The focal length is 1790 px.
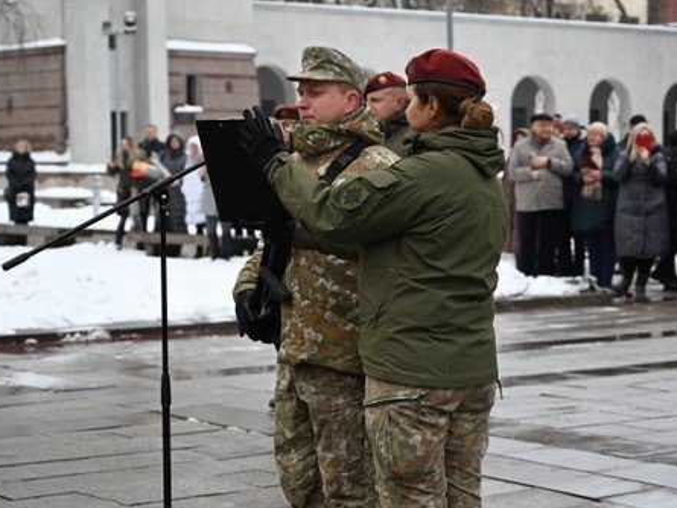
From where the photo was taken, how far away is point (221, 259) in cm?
2433

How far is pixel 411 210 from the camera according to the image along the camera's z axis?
18.4ft

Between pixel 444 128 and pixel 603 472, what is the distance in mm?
3951

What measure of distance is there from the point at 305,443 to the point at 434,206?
128 cm

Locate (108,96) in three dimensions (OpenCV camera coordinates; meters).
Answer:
(-6.52, -4.47, 51.07)

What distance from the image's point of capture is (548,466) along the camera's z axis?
9.45 m

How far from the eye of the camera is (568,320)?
1824 centimetres

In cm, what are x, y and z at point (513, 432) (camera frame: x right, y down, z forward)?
(104, 106, 1064)

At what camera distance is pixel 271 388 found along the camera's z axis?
508 inches

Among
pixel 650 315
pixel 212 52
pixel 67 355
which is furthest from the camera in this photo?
pixel 212 52

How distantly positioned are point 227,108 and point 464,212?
157ft

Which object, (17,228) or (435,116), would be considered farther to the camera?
(17,228)

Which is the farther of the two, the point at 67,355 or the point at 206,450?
the point at 67,355

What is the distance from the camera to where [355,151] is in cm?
642

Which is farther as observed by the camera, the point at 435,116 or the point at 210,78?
the point at 210,78

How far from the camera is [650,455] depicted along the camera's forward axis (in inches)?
383

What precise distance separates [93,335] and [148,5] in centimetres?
3495

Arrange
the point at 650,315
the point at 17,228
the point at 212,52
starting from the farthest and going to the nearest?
the point at 212,52, the point at 17,228, the point at 650,315

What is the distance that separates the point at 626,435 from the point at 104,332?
7.79m

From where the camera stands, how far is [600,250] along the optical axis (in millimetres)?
20782

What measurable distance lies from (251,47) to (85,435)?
143 feet

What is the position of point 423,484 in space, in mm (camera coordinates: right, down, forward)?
(267, 722, 5610)

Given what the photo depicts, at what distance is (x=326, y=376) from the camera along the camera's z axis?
6388 millimetres
